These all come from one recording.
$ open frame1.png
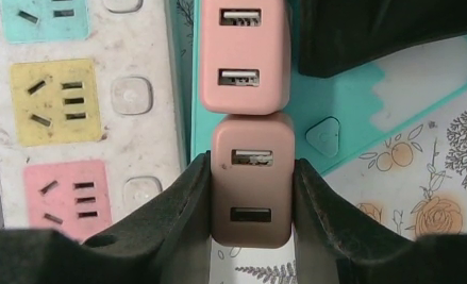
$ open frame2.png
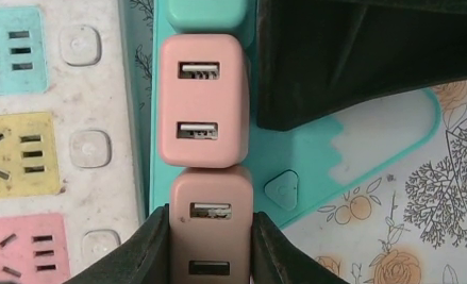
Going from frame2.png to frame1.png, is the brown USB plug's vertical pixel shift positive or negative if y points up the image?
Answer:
positive
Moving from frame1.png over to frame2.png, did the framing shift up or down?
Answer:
up
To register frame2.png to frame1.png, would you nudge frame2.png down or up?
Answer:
up
